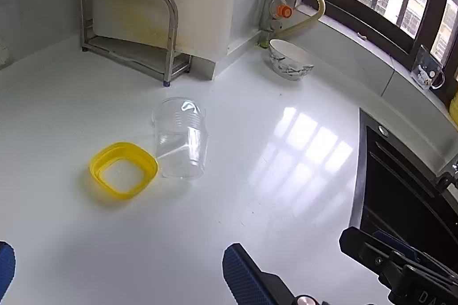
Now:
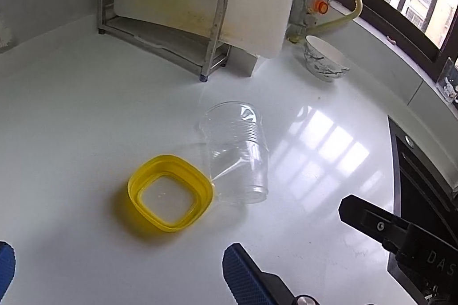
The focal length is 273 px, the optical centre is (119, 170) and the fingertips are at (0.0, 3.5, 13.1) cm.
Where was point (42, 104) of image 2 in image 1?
[32, 110]
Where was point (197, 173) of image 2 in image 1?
[146, 154]
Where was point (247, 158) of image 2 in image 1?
[190, 142]
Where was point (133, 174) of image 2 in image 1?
[95, 157]
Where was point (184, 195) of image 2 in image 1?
[136, 172]
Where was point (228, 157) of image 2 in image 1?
[173, 141]
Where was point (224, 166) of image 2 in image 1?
[170, 149]
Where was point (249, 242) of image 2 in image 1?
[191, 209]
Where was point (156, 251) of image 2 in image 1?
[111, 213]
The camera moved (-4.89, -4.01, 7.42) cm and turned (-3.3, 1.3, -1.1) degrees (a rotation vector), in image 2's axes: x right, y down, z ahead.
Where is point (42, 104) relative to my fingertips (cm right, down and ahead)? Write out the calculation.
Same point in image 1: (32, 110)
Lens distortion: too large to triangulate
Depth ≈ 32.8 cm
Right of the camera ≈ -9.8 cm
Down from the camera ≈ -8.3 cm
Offset = (right, down, depth) - fingertips = (-9.8, -8.3, 32.8) - (0.0, 3.5, 13.1) = (-9.8, -11.8, 19.7) cm
Between the fingers? no
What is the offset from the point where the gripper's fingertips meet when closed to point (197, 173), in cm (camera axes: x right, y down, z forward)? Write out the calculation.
Same point in image 1: (146, 154)
Lens distortion: small
Corrected for the turn = (146, 154) rotated by (3.3, -1.3, 1.1) degrees = (140, 139)
Shift in x = 140 - 197 = -57 px
Pixels from centre = 140 - 119 = 21 px
Depth = (focal length × move right - pixels from centre × move ahead) / shift = (273 × (-4.89) - 21 × 7.42) / (-57) = (-1334.97 - 155.82) / (-57) = -1490.79 / (-57) = 26.2 cm
Right of the camera ≈ 7.7 cm
Down from the camera ≈ 0.3 cm
Offset = (right, down, depth) - fingertips = (7.7, 0.3, 26.2) - (0.0, 3.5, 13.1) = (7.7, -3.2, 13.1) cm
Between the fingers? no
